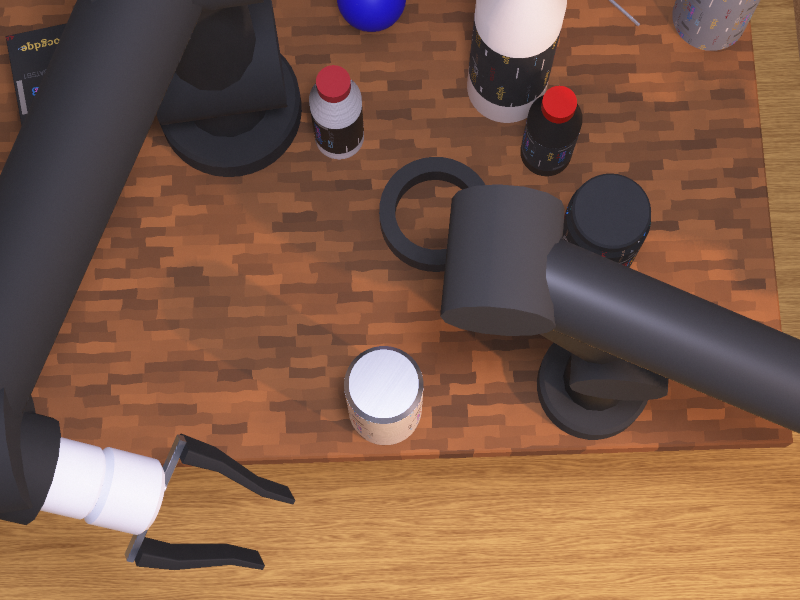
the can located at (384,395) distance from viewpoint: 1.2 meters
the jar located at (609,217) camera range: 1.2 meters
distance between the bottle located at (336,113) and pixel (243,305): 0.2 meters
